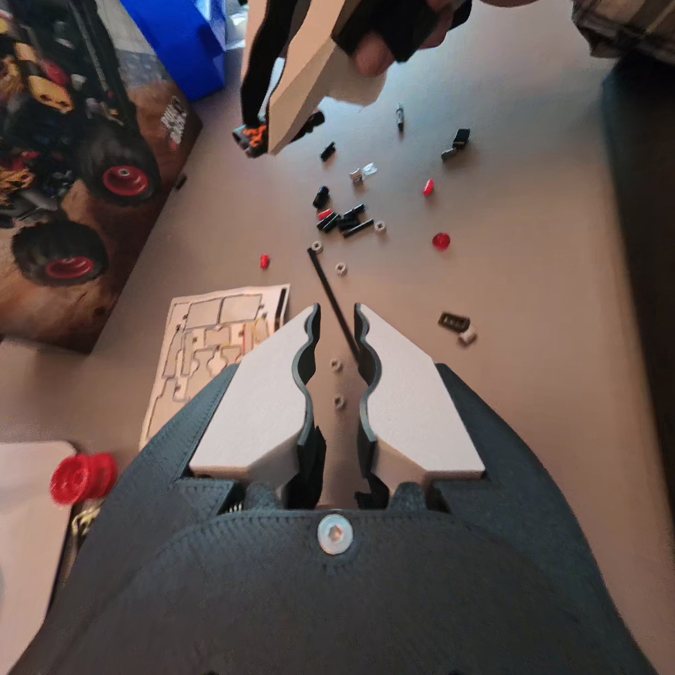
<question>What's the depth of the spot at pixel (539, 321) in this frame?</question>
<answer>The spot at pixel (539, 321) sits about 6.3 in away.</answer>
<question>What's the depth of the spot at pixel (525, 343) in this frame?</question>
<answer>The spot at pixel (525, 343) sits about 6.2 in away.</answer>
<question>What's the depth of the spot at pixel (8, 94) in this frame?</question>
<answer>The spot at pixel (8, 94) sits about 6.8 in away.</answer>
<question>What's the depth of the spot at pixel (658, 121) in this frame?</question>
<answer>The spot at pixel (658, 121) sits about 6.2 in away.</answer>
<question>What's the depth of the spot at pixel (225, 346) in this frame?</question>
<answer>The spot at pixel (225, 346) sits about 8.2 in away.</answer>
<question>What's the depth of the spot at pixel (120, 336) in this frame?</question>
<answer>The spot at pixel (120, 336) sits about 9.4 in away.</answer>
